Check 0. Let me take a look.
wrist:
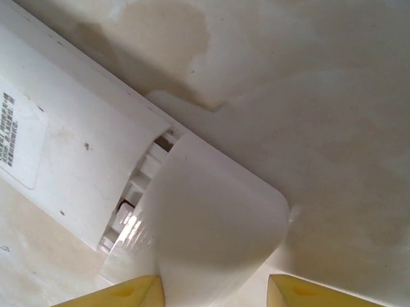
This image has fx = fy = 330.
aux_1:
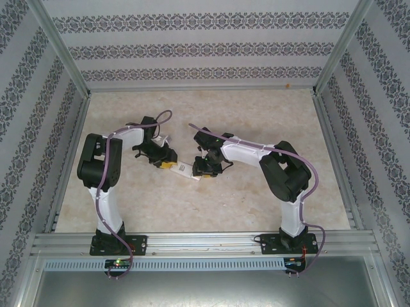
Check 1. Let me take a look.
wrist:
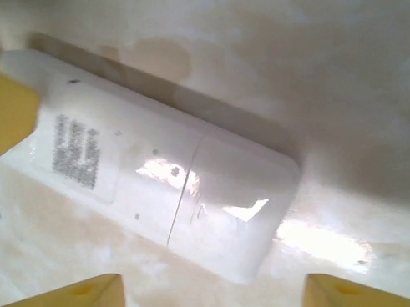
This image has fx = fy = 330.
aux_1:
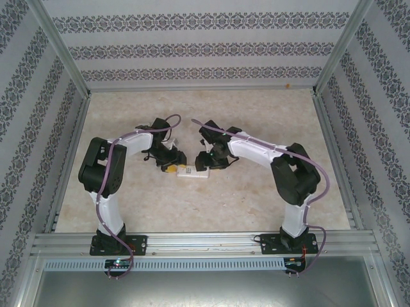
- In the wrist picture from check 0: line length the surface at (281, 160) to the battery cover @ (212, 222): 2.4 cm
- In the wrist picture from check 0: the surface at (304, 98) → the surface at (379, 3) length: 2.4 cm
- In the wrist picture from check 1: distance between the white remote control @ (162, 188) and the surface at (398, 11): 9.3 cm
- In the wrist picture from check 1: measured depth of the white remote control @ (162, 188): 11.9 cm
